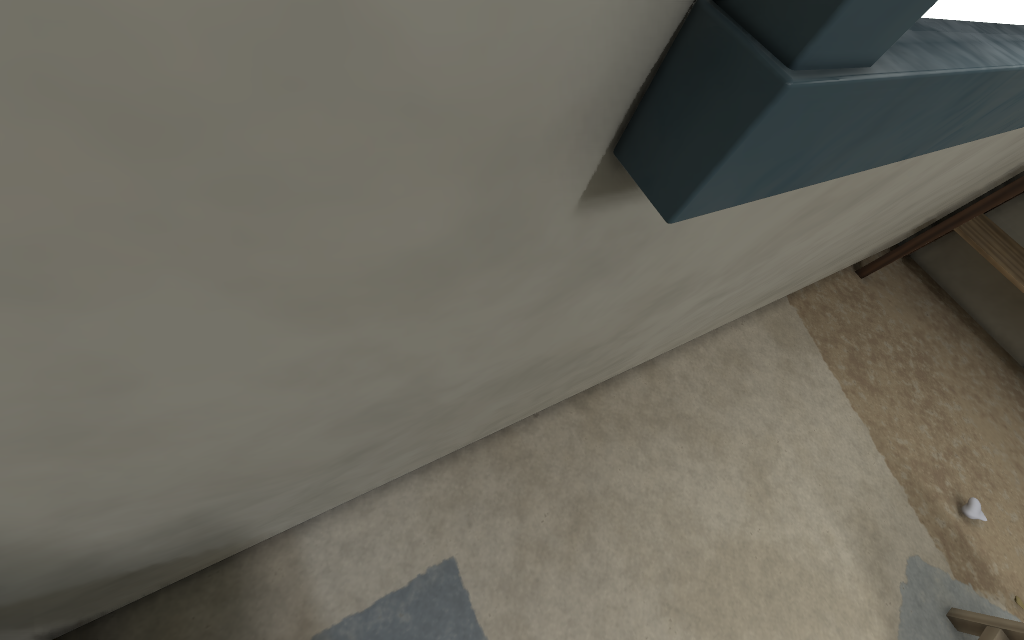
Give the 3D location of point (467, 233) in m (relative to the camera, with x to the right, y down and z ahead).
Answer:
(-0.021, -0.040, 0.176)

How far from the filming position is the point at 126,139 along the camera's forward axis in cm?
8.6

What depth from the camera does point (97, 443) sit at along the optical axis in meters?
0.187

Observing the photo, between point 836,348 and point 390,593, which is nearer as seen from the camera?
point 390,593

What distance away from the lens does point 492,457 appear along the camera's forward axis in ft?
3.079

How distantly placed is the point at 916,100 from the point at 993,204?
6.218ft

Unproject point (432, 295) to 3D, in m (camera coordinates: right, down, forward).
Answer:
(-0.045, -0.014, 0.211)

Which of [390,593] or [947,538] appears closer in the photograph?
[390,593]

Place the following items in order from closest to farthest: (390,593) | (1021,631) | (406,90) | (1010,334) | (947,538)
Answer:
(406,90), (390,593), (1021,631), (947,538), (1010,334)

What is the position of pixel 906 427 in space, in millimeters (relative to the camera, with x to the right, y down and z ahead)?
(1385, 377, 1324)

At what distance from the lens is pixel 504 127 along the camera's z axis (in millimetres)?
132

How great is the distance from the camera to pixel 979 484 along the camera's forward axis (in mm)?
1283

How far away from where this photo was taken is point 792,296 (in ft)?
4.948

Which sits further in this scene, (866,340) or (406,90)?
(866,340)

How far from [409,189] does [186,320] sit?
98 mm

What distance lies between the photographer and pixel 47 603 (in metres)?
0.411

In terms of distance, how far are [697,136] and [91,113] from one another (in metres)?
0.165

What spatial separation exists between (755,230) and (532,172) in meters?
0.359

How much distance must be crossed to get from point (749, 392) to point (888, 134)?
4.078ft

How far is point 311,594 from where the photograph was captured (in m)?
0.736

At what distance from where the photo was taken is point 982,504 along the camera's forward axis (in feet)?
4.085

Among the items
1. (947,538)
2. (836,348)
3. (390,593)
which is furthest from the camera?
(836,348)

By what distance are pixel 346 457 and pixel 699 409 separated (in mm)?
1045
